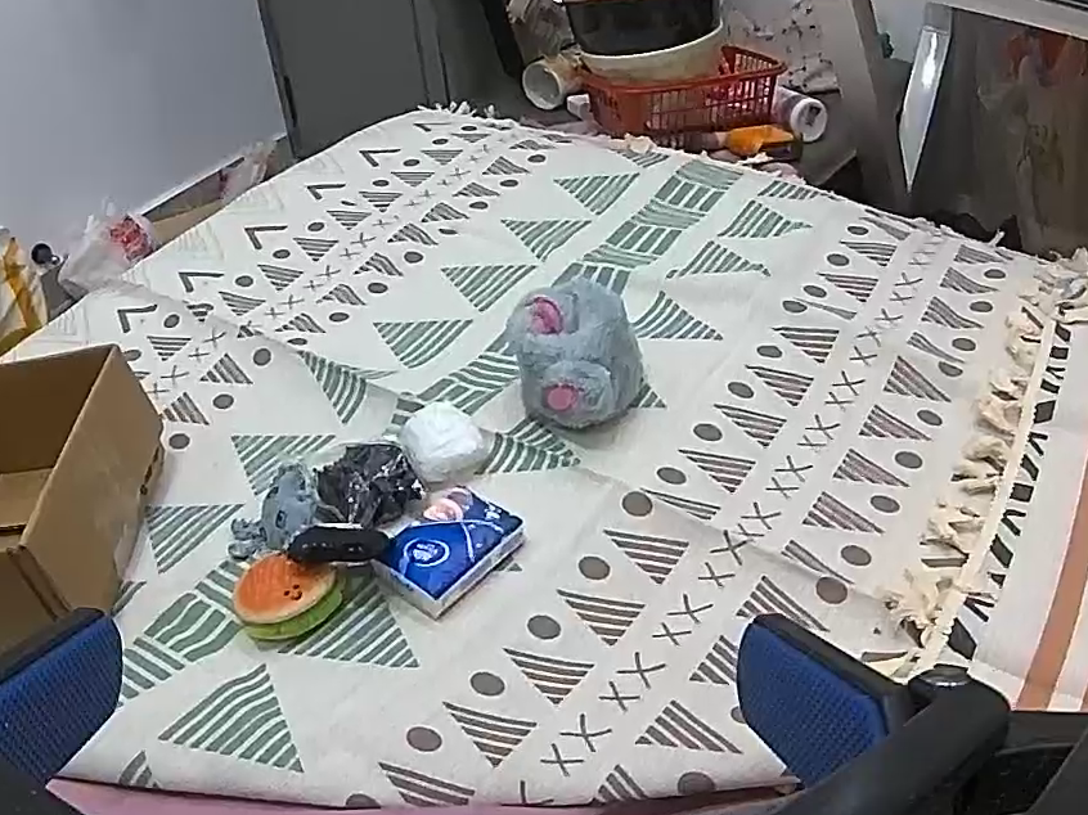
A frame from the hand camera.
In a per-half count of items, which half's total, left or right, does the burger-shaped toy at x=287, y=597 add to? left
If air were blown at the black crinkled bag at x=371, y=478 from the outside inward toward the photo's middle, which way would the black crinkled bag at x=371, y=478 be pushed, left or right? right
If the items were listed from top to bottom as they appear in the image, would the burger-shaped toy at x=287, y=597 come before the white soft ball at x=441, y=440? no
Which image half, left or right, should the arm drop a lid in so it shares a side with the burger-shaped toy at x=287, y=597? left
